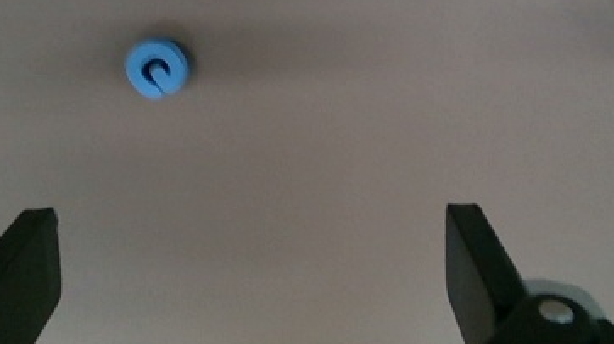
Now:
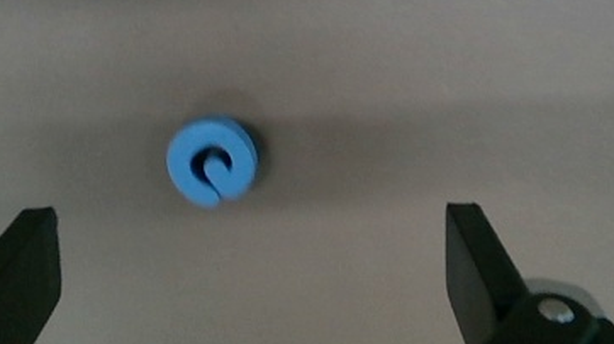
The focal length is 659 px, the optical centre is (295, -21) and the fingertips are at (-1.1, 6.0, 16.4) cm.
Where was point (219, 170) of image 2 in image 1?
[161, 74]
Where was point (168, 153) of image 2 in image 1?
[126, 62]
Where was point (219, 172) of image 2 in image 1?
[162, 76]
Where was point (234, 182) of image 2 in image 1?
[173, 83]
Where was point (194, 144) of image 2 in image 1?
[143, 57]
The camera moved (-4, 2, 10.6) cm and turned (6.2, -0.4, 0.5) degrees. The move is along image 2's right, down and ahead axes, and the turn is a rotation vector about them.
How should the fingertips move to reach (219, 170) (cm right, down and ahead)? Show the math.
Same point in image 1: (161, 74)
Lens distortion: small
Corrected for the turn = (161, 74) rotated by (-6.2, 0.4, -0.5) degrees = (164, 149)
Parallax in x = 164 − 219 = -55 px
Pixels from centre = 164 − 295 = -131 px
Depth = (focal length × move right − pixels from centre × move ahead) / parallax = (659 × (-4) − (-131) × 10.6) / (-55) = (-2636 − (-1388.6)) / (-55) = -1247.4 / (-55) = 22.7 cm
Right of the camera = (x − centre x) × depth / focal length = (219 − 295) × 22.7 / 659 = -2.6 cm
Down from the camera = (y − centre y) × depth / focal length = (170 − (-21)) × 22.7 / 659 = 6.6 cm
Offset = (right, down, depth) − fingertips = (-2.6, 6.6, 22.7) − (-1.1, 6.0, 16.4) = (-1.5, 0.6, 6.3) cm
Between the fingers? no
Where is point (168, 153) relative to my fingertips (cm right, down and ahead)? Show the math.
Same point in image 1: (126, 62)
Lens distortion: small
Corrected for the turn = (126, 62) rotated by (-6.2, 0.4, -0.5) degrees = (129, 137)
Parallax in x = 129 − 168 = -39 px
Pixels from centre = 129 − 295 = -166 px
Depth = (focal length × move right − pixels from centre × move ahead) / parallax = (659 × (-4) − (-166) × 10.6) / (-39) = (-2636 − (-1759.6)) / (-39) = -876.4 / (-39) = 22.5 cm
Right of the camera = (x − centre x) × depth / focal length = (168 − 295) × 22.5 / 659 = -4.3 cm
Down from the camera = (y − centre y) × depth / focal length = (153 − (-21)) × 22.5 / 659 = 5.9 cm
Offset = (right, down, depth) − fingertips = (-4.3, 5.9, 22.5) − (-1.1, 6.0, 16.4) = (-3.2, -0.1, 6.1) cm
Between the fingers? no
